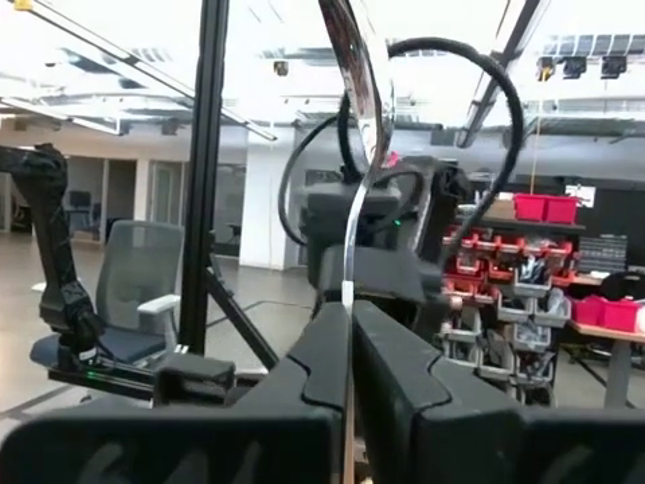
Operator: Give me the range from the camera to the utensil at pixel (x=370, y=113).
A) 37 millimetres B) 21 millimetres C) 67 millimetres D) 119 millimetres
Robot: D
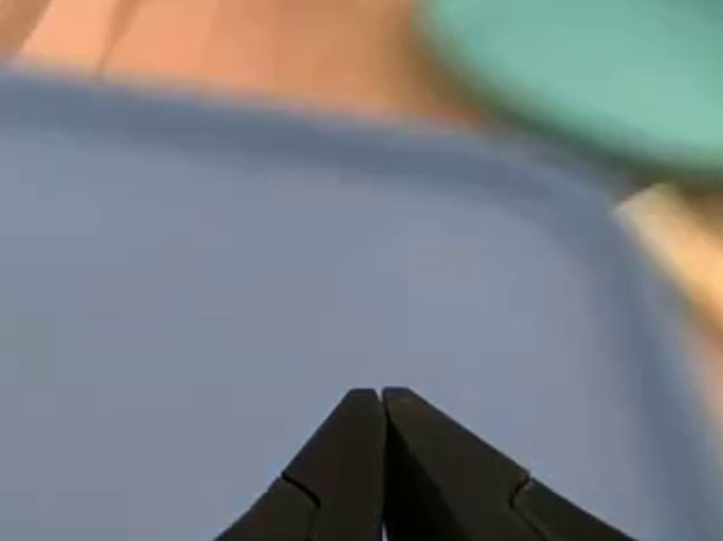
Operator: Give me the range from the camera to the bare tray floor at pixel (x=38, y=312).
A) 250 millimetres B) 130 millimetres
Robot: A
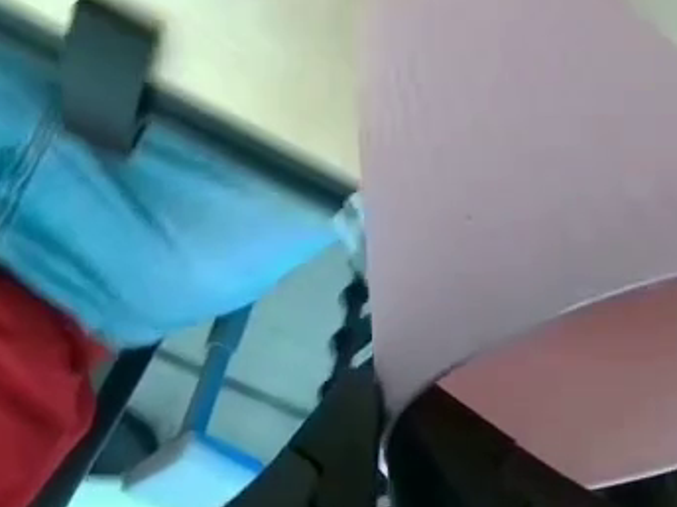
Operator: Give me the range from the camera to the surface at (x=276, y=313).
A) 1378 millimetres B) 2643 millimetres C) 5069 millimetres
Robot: A
